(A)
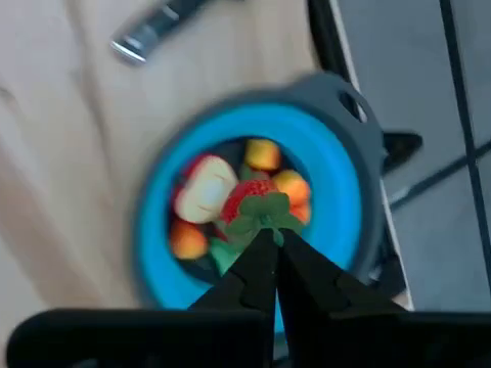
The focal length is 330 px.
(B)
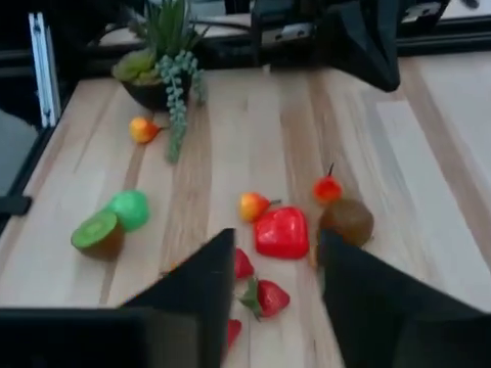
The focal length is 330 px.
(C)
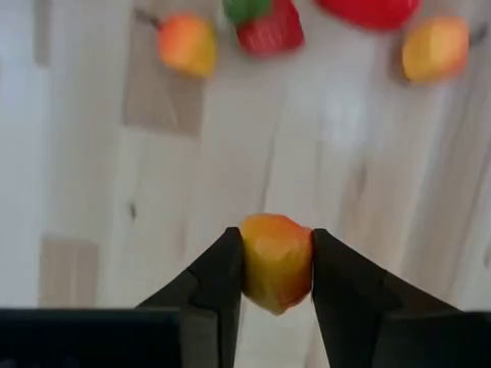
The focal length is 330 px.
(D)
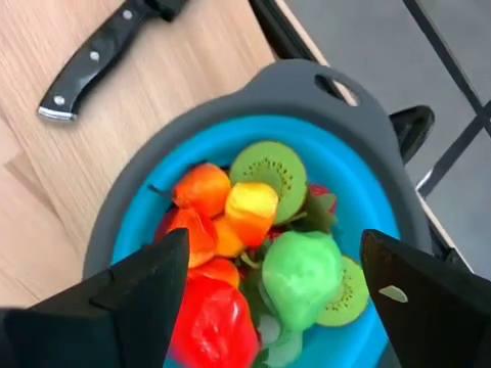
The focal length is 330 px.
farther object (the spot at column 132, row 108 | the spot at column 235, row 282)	spot at column 132, row 108
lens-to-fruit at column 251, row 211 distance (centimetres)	17
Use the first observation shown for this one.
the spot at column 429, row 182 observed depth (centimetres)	176
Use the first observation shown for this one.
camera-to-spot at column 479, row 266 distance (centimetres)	204
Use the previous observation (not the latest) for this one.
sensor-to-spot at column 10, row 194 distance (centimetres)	20
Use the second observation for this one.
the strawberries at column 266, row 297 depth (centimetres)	28
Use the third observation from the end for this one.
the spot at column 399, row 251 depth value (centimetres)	32
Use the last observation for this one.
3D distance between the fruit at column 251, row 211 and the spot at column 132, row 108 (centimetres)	12
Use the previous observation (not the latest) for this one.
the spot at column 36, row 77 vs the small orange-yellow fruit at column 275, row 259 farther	spot at column 36, row 77
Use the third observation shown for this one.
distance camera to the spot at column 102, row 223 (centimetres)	20
